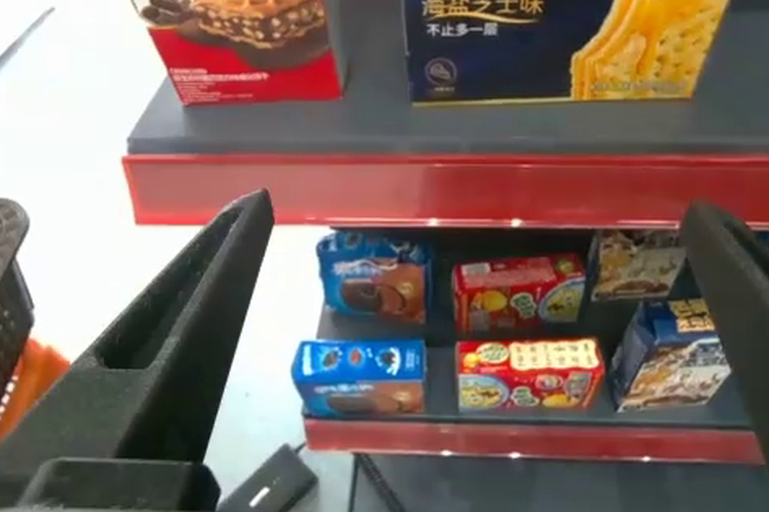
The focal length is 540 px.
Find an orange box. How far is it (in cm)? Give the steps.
Position in the image: (519, 374)
Endpoints: (459, 376), (604, 372)
Size in the image = √((604 - 459)² + (376 - 372)²) = 145 px
Physical size ≈ 14.7 cm
Distance = focal length · physical size / size in the image = 540 · 14.7 / 145 = 54.7 cm
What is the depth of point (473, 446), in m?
0.603
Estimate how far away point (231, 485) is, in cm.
100.8
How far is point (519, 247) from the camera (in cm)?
64.6
